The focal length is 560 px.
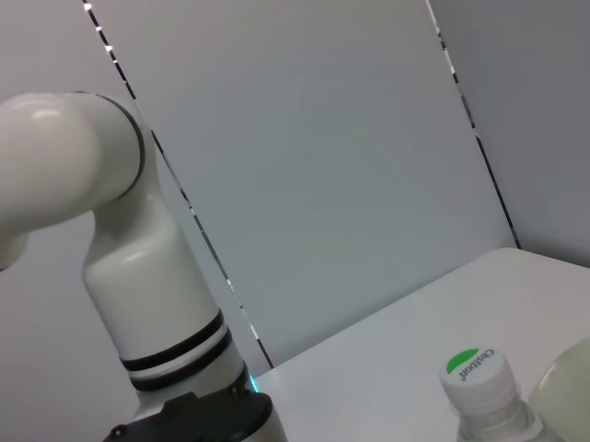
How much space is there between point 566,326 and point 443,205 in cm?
27.1

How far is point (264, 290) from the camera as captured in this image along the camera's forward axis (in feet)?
2.547

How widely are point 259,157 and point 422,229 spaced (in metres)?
0.257

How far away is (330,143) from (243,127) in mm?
119

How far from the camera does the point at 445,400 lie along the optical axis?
546 millimetres

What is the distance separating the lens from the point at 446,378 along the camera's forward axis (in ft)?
0.862

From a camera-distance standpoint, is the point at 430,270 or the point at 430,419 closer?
the point at 430,419

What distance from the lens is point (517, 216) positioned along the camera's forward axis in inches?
31.41

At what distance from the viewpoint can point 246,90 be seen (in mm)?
728

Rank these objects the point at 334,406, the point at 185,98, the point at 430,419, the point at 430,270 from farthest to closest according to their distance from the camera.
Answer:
the point at 430,270 > the point at 185,98 > the point at 334,406 > the point at 430,419

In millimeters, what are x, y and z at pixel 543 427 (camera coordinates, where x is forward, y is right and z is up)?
(265, 114, -97)

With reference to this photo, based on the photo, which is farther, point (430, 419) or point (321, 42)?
point (321, 42)

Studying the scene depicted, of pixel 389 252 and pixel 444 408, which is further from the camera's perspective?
pixel 389 252

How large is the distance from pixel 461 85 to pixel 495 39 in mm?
122

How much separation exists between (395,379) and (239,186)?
1.040ft

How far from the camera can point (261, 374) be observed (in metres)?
0.794

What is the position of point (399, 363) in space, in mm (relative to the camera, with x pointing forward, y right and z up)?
(643, 113, -162)

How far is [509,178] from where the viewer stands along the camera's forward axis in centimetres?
77.1

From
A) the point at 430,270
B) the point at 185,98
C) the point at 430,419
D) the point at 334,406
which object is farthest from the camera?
the point at 430,270

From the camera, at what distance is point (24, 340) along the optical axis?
2.340 ft

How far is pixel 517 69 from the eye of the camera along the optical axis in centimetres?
64.2

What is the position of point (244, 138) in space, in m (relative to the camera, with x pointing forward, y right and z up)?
(0.737, -0.075, 0.111)

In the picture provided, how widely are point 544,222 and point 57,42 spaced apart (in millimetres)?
653
